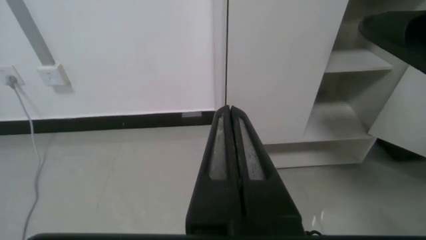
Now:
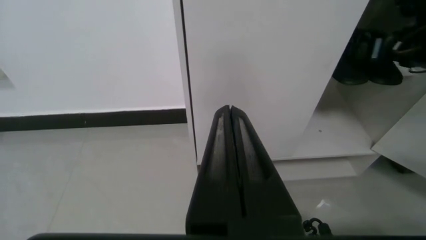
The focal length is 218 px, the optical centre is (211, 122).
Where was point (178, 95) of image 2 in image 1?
[203, 99]
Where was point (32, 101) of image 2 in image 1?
[84, 105]
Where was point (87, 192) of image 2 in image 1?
[128, 178]
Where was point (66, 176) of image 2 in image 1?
[109, 166]
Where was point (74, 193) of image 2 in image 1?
[117, 178]
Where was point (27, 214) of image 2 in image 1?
[79, 194]
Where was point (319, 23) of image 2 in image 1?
[314, 28]
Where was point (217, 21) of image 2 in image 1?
[250, 27]
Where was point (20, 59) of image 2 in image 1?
[84, 69]
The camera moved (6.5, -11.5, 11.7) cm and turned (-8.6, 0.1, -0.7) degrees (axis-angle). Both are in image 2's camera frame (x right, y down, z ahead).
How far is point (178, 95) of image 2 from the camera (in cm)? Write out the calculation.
Same point in image 1: (203, 99)
Lens distortion: small
Without the rotation = (203, 99) rotated by (8.6, -0.1, 0.7) degrees = (203, 65)
Shift in y = 65 - 95 = -30 px
Pixels from centre = 65 - 122 = -57 px
Depth = (focal length * move down - pixels from centre * move ahead) / shift = (218 * (-11.5) - (-57) * 11.7) / (-30) = (-2507 - (-666.9)) / (-30) = -1840.1 / (-30) = 61.3 cm
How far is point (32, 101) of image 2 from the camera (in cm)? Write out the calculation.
Same point in image 1: (84, 105)
Lens distortion: small
Without the rotation = (84, 105) rotated by (8.6, -0.1, 0.7) degrees = (81, 70)
Shift in x = 81 - 32 = 49 px
Pixels from centre = 81 - 211 = -130 px
Depth = (focal length * move right - pixels from centre * move ahead) / shift = (218 * 6.5 - (-130) * 11.7) / 49 = (1417 - (-1521)) / 49 = 2938 / 49 = 60.0 cm
